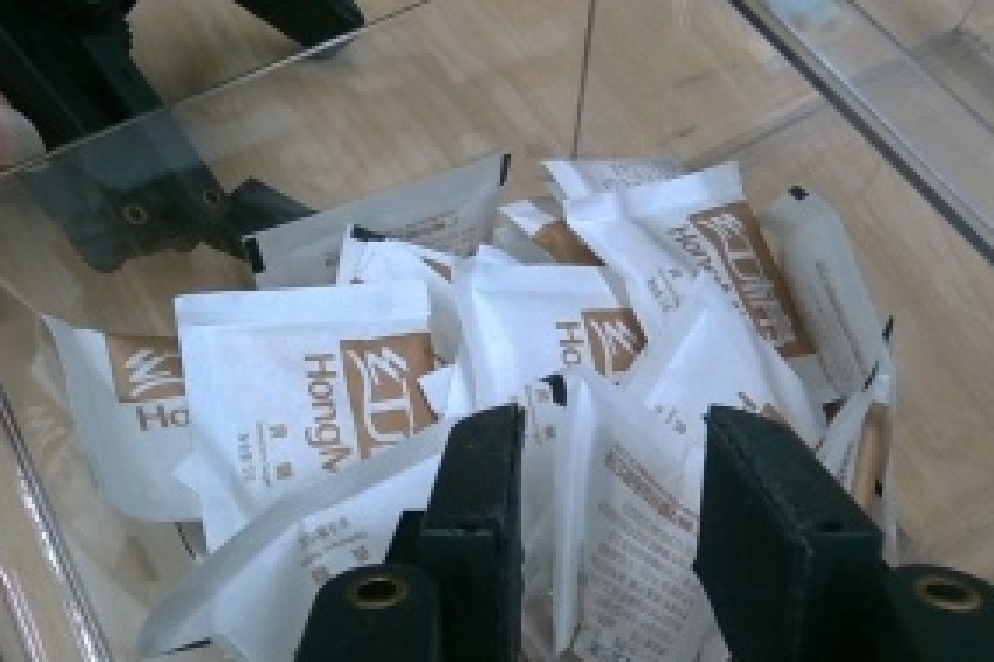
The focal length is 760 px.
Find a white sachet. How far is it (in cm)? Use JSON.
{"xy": [309, 359], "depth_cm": 15.1}
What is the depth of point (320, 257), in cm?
17.9
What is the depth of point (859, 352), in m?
0.16
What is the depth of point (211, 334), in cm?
14.7
